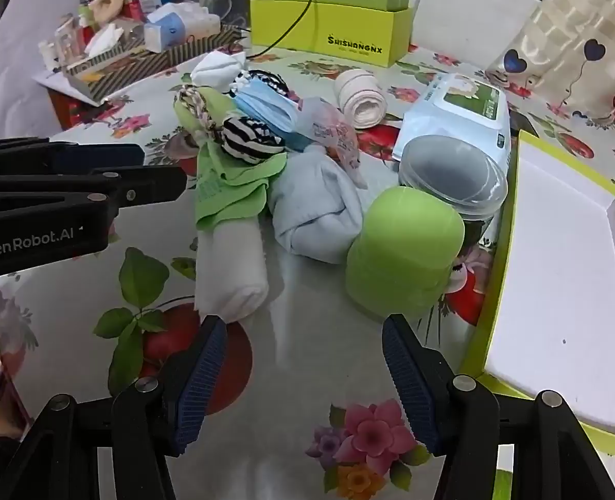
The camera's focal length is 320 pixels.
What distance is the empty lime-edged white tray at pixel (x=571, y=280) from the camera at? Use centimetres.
~18.9 centimetres
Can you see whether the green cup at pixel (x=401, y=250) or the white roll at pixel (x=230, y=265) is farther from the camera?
the white roll
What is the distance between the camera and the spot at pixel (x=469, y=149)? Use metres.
~0.184 metres
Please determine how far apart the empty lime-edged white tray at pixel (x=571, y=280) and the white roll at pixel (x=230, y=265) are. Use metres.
~0.254 metres
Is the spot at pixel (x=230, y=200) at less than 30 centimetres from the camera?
yes
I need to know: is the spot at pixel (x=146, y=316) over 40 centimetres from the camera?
no
